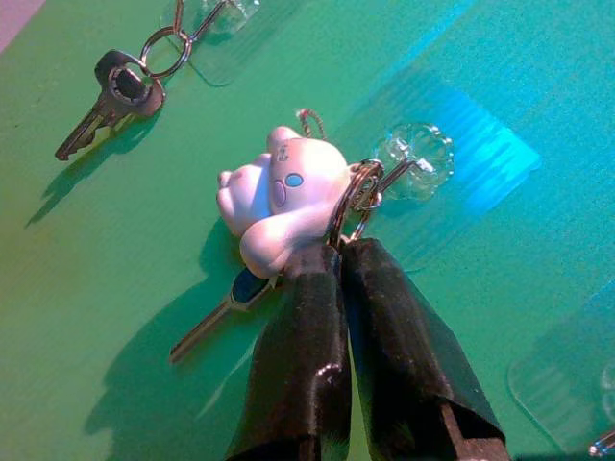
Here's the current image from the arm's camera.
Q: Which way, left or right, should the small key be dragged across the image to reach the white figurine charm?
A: right
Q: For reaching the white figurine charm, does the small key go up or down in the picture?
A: down
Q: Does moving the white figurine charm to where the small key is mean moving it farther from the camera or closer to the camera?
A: farther
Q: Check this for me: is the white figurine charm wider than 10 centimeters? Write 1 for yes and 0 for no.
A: 0
